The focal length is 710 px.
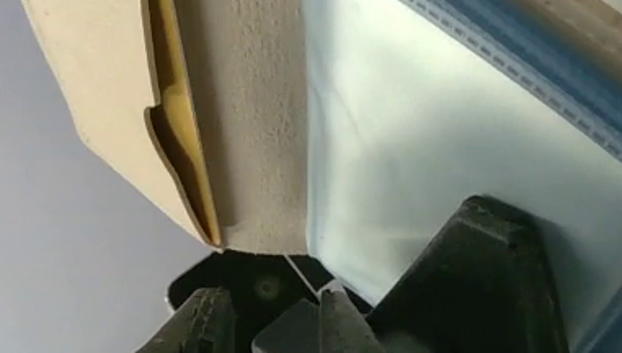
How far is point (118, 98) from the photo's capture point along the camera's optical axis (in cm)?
14.5

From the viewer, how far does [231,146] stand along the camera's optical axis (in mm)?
148

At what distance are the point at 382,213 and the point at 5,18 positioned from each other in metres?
0.536

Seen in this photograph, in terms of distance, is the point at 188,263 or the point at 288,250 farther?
the point at 188,263

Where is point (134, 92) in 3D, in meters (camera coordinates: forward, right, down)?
(0.139, -0.035, -0.016)

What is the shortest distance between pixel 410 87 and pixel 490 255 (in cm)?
2.6

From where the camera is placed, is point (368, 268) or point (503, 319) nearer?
point (503, 319)

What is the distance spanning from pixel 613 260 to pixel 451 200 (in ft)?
0.090

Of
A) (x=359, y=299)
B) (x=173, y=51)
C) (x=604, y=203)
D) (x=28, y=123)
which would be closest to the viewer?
(x=604, y=203)

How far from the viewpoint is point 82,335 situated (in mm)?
693

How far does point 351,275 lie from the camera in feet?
0.507

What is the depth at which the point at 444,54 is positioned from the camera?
94mm

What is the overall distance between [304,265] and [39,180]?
46.1 centimetres

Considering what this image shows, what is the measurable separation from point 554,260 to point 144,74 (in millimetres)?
80

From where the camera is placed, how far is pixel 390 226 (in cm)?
12.8

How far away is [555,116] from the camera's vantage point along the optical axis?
0.278 feet

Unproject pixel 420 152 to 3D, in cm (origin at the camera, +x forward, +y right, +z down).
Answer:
(10.9, 1.7, -0.4)

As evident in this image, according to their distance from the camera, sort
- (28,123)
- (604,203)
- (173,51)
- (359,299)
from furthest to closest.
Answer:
(28,123) → (359,299) → (173,51) → (604,203)

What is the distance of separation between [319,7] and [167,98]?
43 millimetres

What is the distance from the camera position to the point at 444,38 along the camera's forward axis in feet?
0.303

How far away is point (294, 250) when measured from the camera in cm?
17.4

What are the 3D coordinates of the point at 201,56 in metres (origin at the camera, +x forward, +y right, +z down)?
(0.129, -0.020, -0.022)

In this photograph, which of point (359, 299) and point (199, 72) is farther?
point (359, 299)
